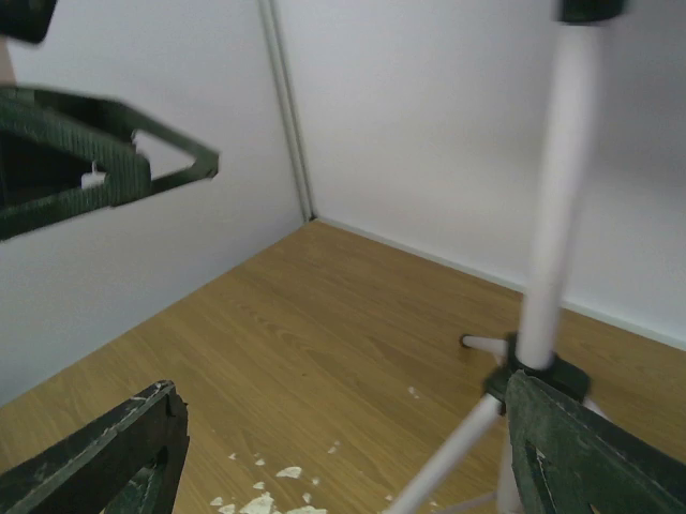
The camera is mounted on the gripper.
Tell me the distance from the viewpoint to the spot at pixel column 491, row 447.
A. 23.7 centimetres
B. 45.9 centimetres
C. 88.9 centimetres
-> B
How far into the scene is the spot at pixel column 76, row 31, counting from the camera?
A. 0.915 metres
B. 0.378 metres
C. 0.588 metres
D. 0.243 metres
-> C
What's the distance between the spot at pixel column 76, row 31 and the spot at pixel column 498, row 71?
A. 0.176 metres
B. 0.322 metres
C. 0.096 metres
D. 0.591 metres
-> D
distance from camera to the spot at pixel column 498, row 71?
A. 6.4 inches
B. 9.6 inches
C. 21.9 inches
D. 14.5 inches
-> C
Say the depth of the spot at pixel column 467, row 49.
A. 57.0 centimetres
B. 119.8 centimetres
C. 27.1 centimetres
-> A
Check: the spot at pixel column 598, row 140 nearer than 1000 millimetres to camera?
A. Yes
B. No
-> A
